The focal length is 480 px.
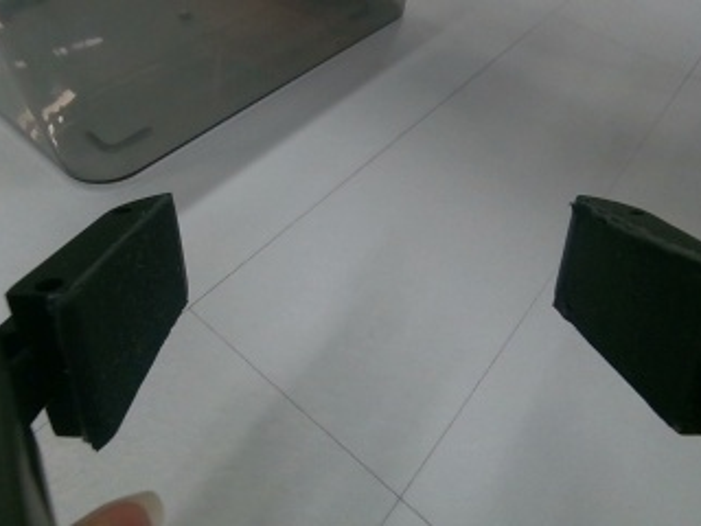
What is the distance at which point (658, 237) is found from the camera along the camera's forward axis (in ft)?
0.261

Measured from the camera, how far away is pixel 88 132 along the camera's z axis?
20.7cm

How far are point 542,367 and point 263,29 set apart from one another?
228mm

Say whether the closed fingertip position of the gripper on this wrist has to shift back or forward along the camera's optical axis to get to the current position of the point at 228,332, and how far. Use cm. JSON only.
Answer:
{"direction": "forward", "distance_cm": 5.5}

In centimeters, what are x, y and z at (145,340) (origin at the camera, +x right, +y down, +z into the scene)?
(-3.7, 1.4, 8.5)

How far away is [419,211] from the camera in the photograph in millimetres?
205

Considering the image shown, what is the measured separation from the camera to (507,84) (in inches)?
10.43

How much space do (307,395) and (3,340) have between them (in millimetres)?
100

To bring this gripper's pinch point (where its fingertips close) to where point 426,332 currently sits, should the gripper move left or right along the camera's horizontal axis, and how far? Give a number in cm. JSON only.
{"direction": "right", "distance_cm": 2.5}

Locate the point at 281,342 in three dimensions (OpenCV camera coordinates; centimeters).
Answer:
(-2.4, 2.7, 16.3)

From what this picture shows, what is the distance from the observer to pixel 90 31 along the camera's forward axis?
0.252 meters

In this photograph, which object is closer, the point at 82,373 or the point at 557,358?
the point at 82,373

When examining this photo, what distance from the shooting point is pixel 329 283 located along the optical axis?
0.179m

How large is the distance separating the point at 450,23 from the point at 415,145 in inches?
4.65

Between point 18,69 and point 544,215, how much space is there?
0.851 feet

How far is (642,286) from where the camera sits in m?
0.081

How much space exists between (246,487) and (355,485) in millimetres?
32

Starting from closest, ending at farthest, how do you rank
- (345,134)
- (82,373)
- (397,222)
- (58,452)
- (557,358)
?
(82,373) → (58,452) → (557,358) → (397,222) → (345,134)

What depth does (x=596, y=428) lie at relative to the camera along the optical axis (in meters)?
0.158

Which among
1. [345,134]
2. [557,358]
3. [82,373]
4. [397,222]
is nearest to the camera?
[82,373]

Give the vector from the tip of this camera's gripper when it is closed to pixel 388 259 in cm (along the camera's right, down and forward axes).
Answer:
(1.3, 0.3, 8.1)

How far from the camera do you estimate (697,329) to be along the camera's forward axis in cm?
7.1

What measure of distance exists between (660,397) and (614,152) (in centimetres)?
20.0

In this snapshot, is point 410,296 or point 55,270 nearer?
point 55,270

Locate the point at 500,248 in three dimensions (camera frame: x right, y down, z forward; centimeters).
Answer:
(6.2, -0.6, 19.8)

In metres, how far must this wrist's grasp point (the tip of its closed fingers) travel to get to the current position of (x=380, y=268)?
0.079

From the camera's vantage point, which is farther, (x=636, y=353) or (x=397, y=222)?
(x=397, y=222)
